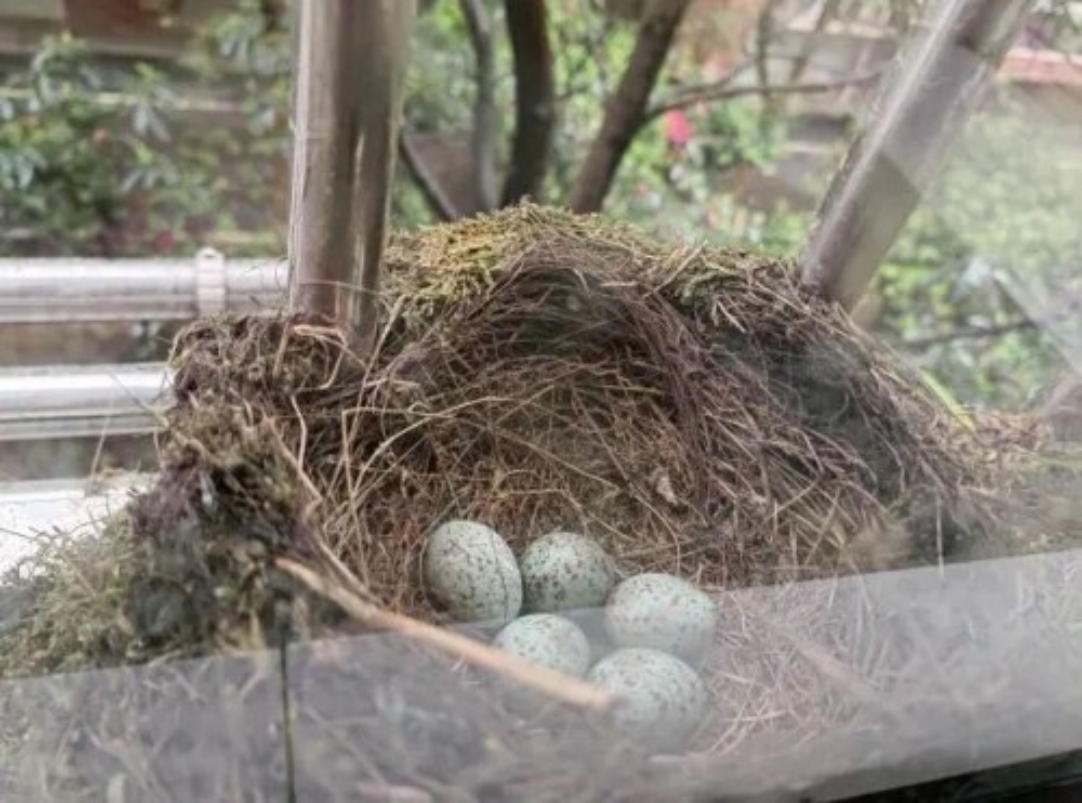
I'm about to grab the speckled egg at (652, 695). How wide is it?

~24 mm

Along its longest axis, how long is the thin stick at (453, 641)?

~89 mm

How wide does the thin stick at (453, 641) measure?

~4 mm

